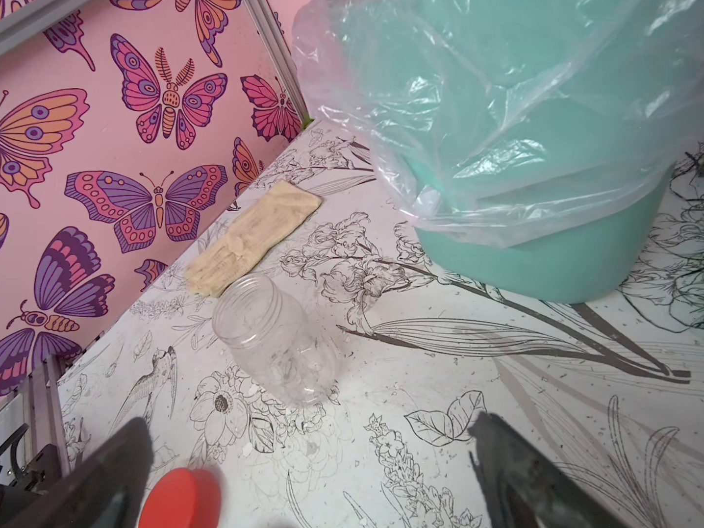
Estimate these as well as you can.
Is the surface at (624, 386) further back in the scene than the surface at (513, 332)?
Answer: no
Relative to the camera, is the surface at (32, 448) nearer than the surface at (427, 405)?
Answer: no
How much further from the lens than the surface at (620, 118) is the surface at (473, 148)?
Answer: 2.9 centimeters
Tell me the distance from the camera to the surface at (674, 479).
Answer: 23.2 centimeters
